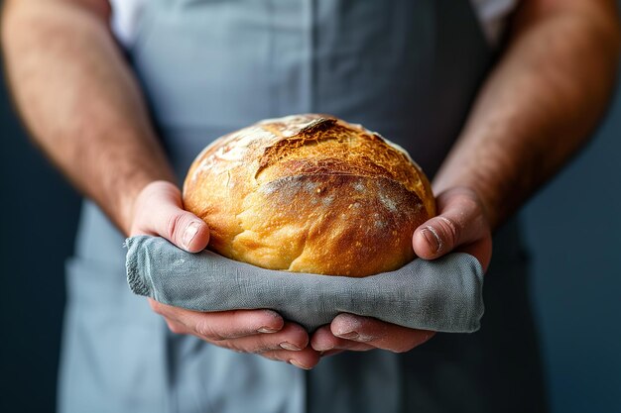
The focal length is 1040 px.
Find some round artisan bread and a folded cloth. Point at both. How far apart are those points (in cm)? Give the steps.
Round artisan bread: at (309, 197), depth ≈ 77.7 cm
Folded cloth: at (310, 292), depth ≈ 75.4 cm
Offset across the image ≈ 6.9 cm
Depth offset = 77.7 - 75.4 = 2.3 cm
Straight-line distance = sqrt(offset across the image^2 + depth offset^2) = sqrt(6.9^2 + 2.3^2) = 7.3 cm
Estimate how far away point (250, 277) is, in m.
0.761
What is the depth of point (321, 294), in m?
0.753
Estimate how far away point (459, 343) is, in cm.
104.6
